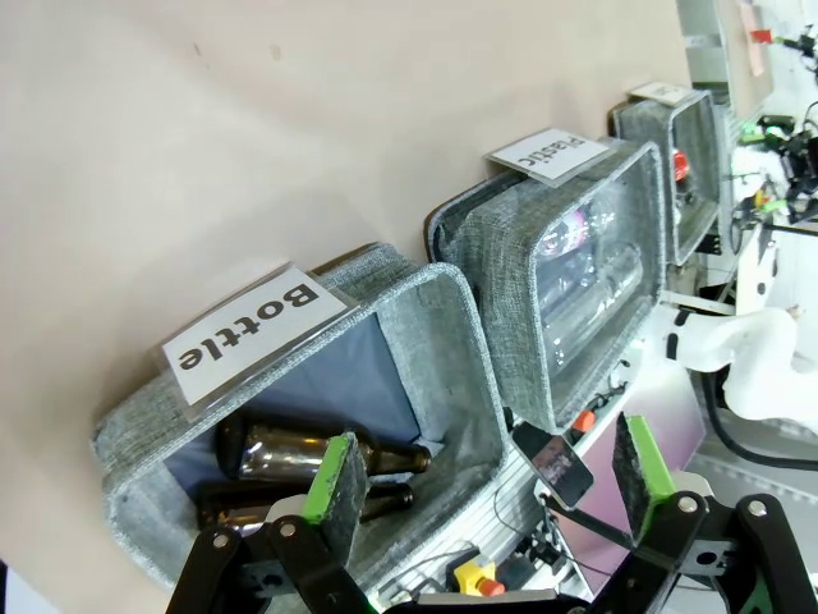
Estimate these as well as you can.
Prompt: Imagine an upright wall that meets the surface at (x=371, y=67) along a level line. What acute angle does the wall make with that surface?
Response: 90°

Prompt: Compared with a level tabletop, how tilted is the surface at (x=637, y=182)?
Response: 78°

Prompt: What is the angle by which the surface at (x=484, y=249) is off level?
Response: 82°

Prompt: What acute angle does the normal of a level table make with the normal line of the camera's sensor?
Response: 39°

